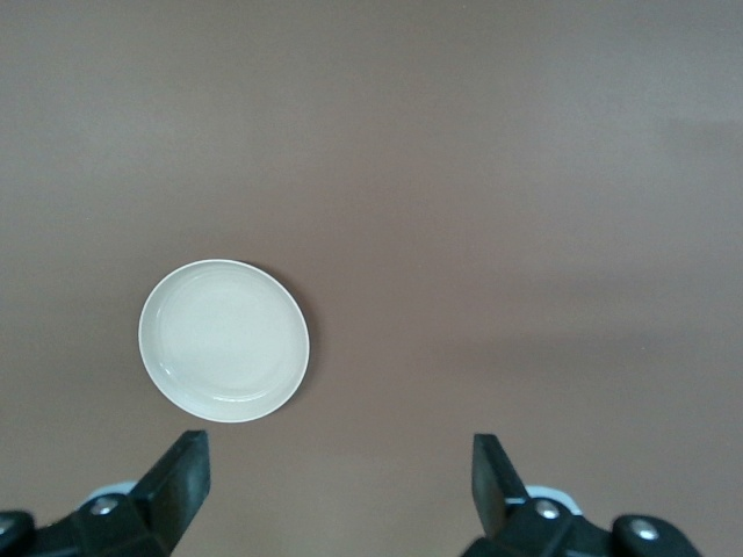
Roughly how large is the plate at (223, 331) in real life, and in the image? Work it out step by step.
Actual span ≈ 19.6 cm
Edge pixels: (139, 341), (308, 341)
Span in the image = 308 − 139 = 169 px
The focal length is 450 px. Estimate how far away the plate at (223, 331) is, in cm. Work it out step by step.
Distance from the camera = focal length × actual span / span in the image = 450 × 19.6 / 169 = 52.2 cm
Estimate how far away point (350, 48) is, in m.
0.473
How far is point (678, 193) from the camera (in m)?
0.496
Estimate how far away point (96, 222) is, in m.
0.515
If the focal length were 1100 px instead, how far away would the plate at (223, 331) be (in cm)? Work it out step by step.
Distance from the camera = focal length × actual span / span in the image = 1100 × 19.6 / 169 = 127.6 cm
